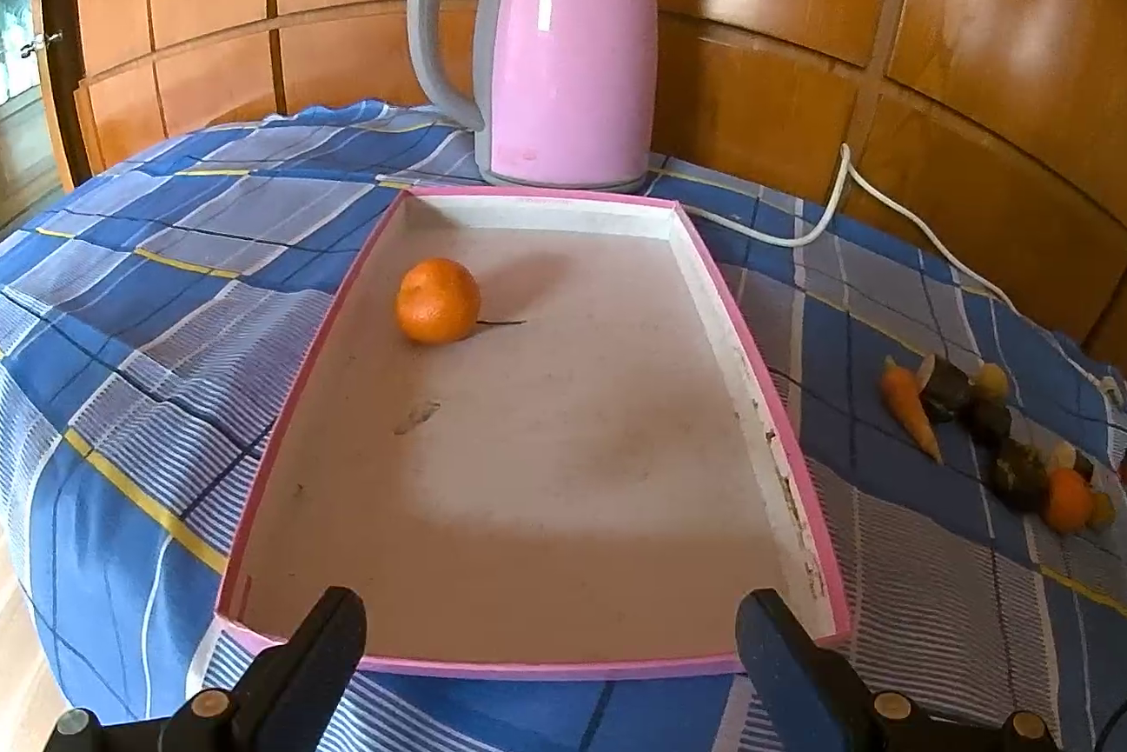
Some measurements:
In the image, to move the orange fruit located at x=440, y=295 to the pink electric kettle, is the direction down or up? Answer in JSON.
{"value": "up"}
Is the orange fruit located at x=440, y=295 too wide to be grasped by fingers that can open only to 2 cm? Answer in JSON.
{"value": true}
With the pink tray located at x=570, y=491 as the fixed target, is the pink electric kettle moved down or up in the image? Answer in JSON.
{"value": "down"}
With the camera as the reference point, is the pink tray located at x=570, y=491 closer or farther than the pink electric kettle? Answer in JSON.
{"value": "closer"}
